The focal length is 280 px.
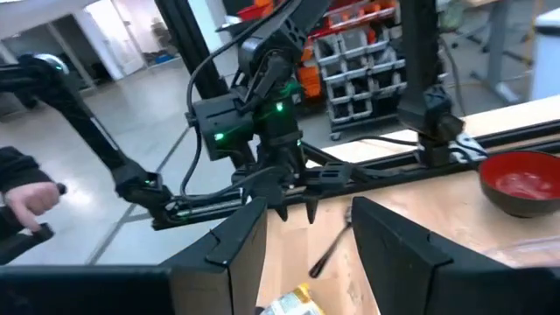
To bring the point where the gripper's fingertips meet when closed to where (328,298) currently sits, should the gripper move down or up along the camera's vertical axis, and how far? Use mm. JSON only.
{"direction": "down", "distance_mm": 186}

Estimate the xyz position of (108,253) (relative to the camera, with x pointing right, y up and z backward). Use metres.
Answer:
(-1.187, -0.646, -1.930)

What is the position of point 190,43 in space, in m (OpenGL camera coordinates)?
(-0.137, 0.174, -0.424)

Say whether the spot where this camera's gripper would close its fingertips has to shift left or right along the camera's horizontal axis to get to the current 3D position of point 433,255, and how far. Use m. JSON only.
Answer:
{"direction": "right", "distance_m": 0.023}

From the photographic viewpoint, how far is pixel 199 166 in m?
2.526

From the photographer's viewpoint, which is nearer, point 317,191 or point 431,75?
point 317,191

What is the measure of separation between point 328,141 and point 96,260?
1845 millimetres

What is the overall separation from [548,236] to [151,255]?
1906 mm

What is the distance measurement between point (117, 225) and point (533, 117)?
2484 mm

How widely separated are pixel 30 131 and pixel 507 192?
6.190 m

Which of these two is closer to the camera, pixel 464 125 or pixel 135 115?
pixel 464 125

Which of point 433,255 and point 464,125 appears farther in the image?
point 464,125

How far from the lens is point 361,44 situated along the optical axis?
6.219 ft

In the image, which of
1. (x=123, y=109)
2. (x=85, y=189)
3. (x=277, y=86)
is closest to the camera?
(x=277, y=86)

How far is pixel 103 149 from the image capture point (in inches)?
22.50

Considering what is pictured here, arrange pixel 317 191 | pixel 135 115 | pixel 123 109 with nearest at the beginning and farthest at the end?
1. pixel 317 191
2. pixel 135 115
3. pixel 123 109

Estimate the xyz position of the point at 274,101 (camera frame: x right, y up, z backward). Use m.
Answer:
(-0.009, 0.071, -0.353)

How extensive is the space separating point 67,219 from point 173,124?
5.060 ft

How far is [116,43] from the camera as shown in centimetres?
495.8

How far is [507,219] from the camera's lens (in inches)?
16.86

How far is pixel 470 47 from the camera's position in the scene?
2.865 meters

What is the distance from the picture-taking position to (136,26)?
4.937 meters

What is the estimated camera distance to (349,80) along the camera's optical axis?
2030 mm

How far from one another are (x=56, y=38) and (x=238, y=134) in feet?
20.213

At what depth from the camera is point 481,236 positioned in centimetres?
41.8

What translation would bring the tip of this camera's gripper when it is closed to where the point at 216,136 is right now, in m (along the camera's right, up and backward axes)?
(-0.088, 0.045, -0.229)

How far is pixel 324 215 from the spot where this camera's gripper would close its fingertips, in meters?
0.454
